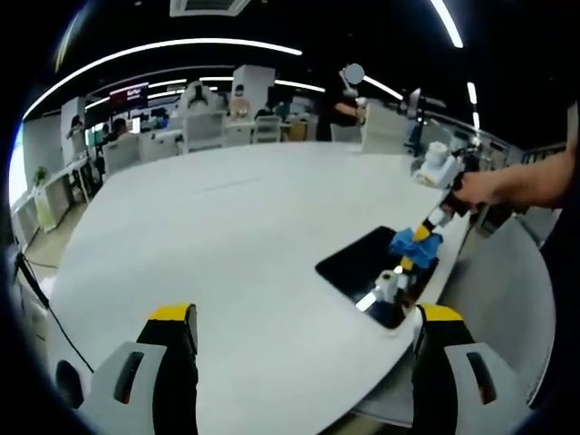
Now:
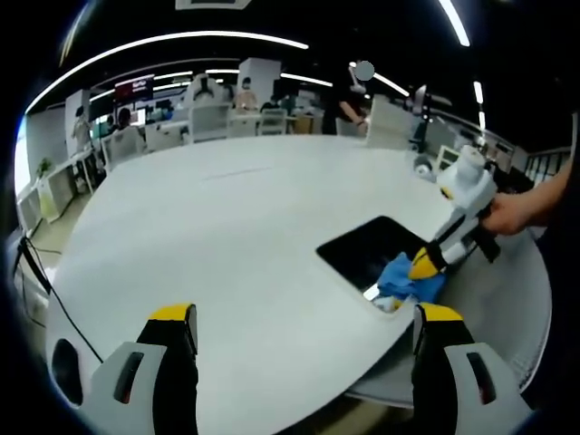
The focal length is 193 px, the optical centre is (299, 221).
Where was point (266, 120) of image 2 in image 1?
[261, 127]
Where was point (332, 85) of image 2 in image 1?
[325, 91]
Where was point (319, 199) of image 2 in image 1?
[316, 211]
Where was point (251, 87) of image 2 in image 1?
[244, 94]
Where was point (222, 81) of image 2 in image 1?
[216, 88]
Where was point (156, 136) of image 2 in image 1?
[151, 145]
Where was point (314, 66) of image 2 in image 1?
[308, 72]
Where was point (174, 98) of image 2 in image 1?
[169, 106]
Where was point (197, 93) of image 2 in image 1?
[191, 101]
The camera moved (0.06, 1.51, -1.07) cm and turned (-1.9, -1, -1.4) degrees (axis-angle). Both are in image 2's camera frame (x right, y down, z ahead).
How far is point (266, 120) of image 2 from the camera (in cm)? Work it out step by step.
Same point in image 1: (261, 127)
Lens distortion: too large to triangulate
Depth ≈ 310.7 cm
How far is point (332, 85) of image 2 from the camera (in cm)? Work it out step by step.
Same point in image 1: (325, 91)
Lens distortion: too large to triangulate
Depth ≈ 158.2 cm
